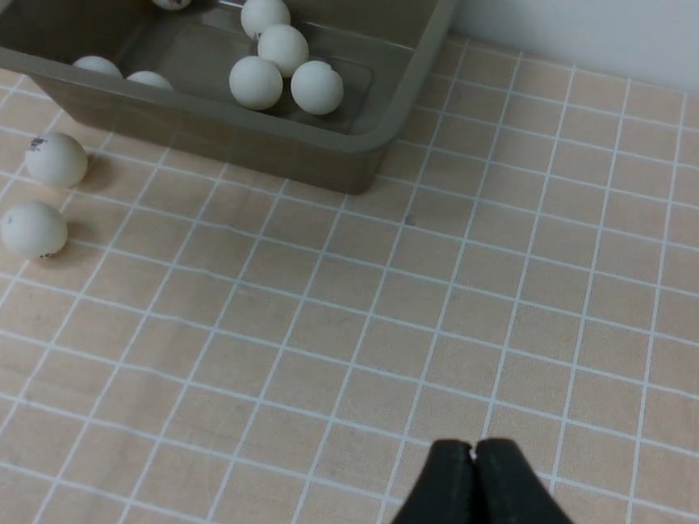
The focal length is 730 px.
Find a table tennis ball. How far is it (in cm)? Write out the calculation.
Pixel: (33, 228)
Edge pixels: (32, 202), (35, 257)
Apparent size = √((35 - 32)² + (257 - 202)²) = 55 px
Actual size ≈ 3.6 cm
Distance = focal length × actual size / apparent size = 730 × 3.6 / 55 = 47.8 cm
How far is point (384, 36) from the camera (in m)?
0.631
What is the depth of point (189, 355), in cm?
47.9
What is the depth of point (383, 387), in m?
0.474
